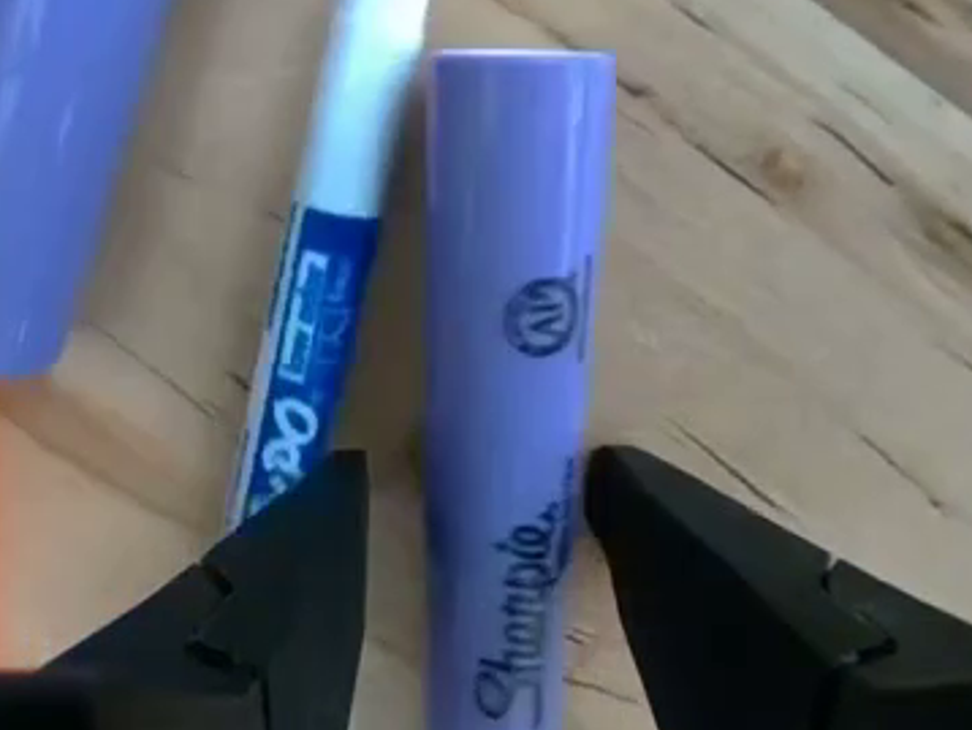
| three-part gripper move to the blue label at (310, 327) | Left: 2.2 centimetres, then up: 2.2 centimetres, then back: 0.6 centimetres |
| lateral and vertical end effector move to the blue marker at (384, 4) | Left: 1.3 centimetres, then up: 5.5 centimetres |
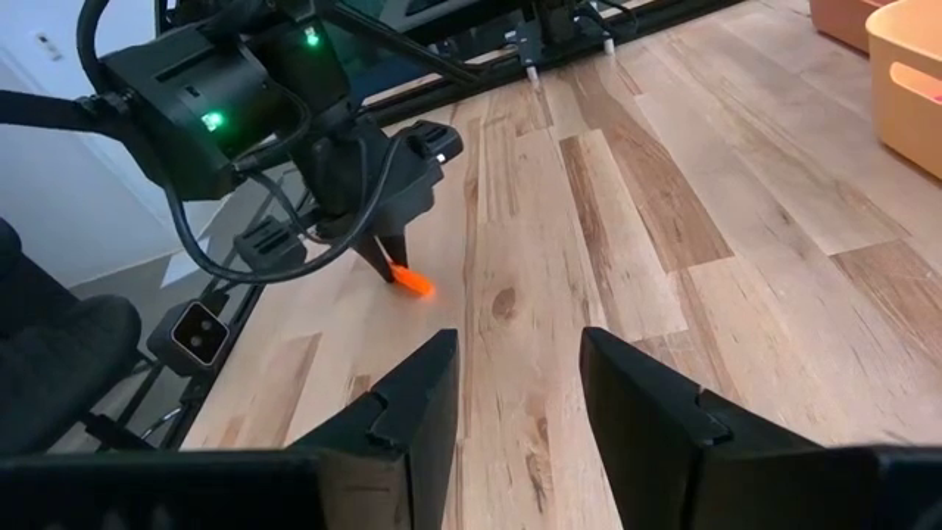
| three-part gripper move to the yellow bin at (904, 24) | Right: 26.6 centimetres, then up: 9.4 centimetres, then forward: 24.9 centimetres |
